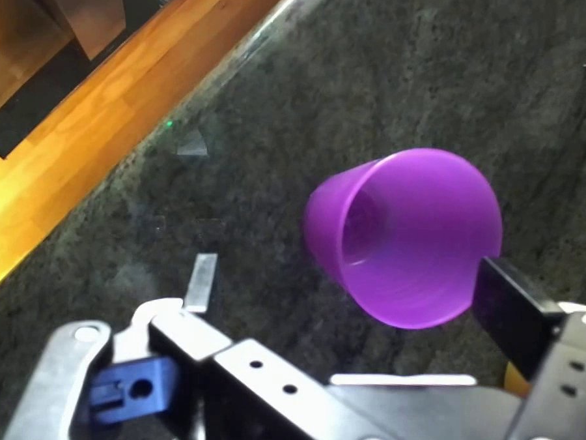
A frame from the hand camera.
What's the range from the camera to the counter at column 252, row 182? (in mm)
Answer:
I'd say 270 millimetres.
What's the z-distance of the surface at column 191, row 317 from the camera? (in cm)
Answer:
Maybe 11.5 centimetres.
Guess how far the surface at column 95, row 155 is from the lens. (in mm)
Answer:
About 1138 millimetres.
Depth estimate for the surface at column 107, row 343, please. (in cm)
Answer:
Roughly 10.2 centimetres.
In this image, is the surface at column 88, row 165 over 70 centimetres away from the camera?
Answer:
yes
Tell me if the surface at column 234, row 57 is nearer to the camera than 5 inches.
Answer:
no
